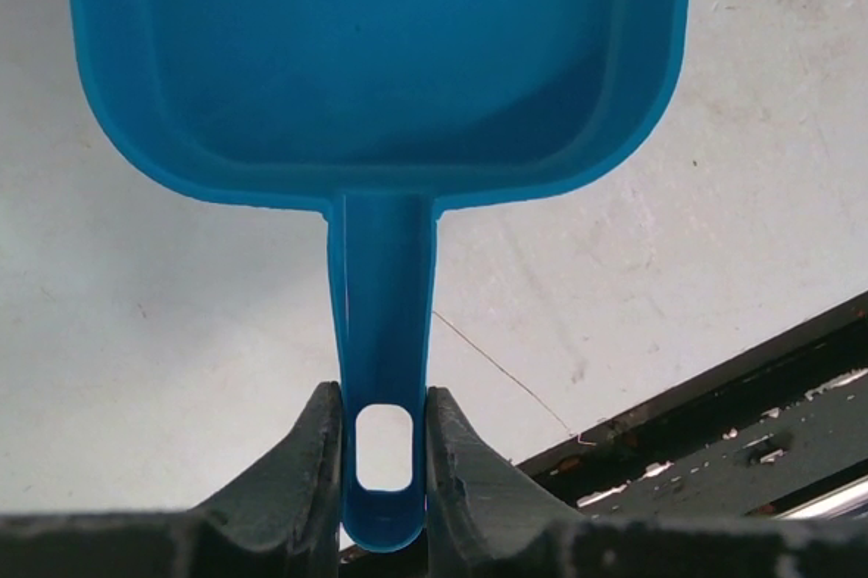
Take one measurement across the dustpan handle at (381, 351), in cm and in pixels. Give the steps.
Physical size ≈ 7.4 cm
Opposite edges: (381, 194), (381, 550)
Apparent size = 550 - 194 = 356 px
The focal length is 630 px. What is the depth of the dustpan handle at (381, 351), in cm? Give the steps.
Depth = focal length * physical size / apparent size = 630 * 7.4 / 356 = 13.1 cm
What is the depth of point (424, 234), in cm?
12.5
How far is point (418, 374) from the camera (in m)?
0.13
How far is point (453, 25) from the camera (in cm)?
13.3
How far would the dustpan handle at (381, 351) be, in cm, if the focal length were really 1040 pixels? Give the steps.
Depth = focal length * physical size / apparent size = 1040 * 7.4 / 356 = 21.6 cm
